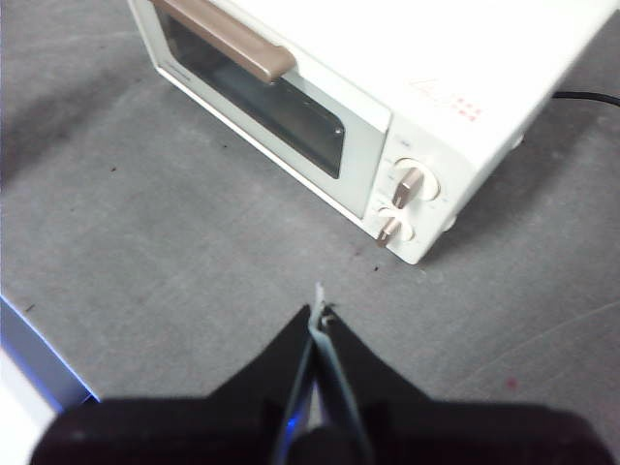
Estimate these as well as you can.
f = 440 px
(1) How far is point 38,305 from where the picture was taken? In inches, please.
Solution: Its depth is about 16.0 in.
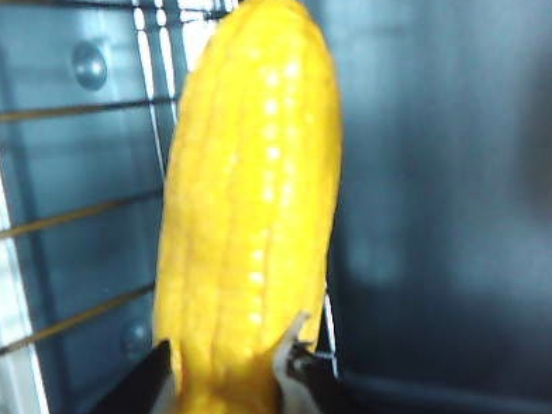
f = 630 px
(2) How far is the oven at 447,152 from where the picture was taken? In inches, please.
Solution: Its depth is about 10.3 in.
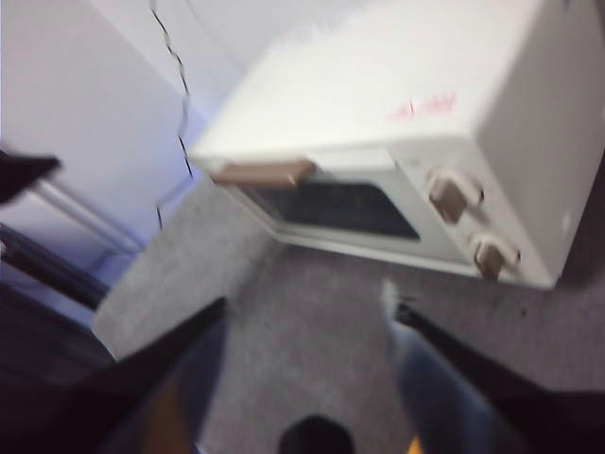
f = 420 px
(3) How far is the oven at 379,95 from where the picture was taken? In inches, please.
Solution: Its depth is about 12.3 in.
